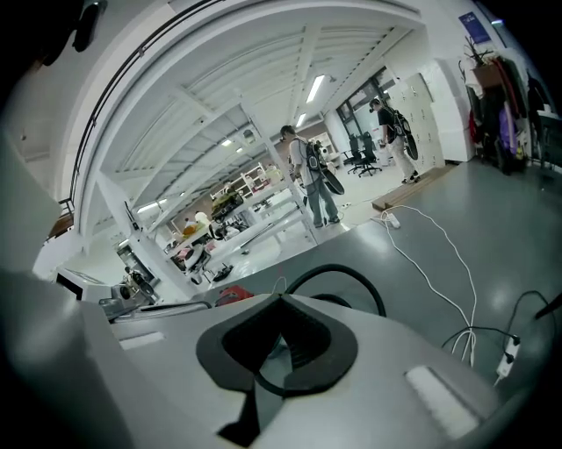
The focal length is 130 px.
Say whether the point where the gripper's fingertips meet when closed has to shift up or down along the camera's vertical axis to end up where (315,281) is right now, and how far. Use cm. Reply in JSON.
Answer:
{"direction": "down", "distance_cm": 37.3}

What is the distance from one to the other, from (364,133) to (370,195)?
221.2 centimetres

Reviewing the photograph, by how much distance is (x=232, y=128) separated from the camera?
1.312m

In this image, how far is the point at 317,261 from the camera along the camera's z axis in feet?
3.878

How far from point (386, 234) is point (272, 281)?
44.73 inches

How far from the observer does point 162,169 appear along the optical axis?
43.04 inches

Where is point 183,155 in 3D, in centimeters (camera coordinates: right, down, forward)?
(-109.5, -82.1, 119.4)

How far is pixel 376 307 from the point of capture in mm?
591

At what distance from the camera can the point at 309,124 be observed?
14.925ft

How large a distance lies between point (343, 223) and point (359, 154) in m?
3.055

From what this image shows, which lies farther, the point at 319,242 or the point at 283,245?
the point at 283,245

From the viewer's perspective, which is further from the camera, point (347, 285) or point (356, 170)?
point (356, 170)

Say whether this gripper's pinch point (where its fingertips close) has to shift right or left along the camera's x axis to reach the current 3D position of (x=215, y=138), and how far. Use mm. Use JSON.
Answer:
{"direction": "left", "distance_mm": 778}

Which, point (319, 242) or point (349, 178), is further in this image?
point (349, 178)

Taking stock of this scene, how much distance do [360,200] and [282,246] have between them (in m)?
1.713

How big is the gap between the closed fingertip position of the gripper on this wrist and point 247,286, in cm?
147.0

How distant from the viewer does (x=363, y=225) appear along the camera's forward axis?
1.220 metres

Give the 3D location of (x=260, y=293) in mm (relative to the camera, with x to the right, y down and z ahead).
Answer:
(-200, 630, 1203)

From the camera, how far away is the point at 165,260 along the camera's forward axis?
150.3 centimetres

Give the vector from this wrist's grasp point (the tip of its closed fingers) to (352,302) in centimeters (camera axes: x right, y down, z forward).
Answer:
(44.7, 40.8, 59.3)

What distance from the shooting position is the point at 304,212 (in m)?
1.267

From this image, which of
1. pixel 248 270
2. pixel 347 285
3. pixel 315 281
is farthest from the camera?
pixel 248 270

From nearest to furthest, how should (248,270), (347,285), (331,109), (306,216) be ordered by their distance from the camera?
(347,285), (306,216), (248,270), (331,109)

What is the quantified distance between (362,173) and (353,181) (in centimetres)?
45.1

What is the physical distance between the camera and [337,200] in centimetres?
282.9

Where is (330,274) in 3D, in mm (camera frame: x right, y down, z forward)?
(391, 363, 986)

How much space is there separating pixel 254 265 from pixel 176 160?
5.527ft
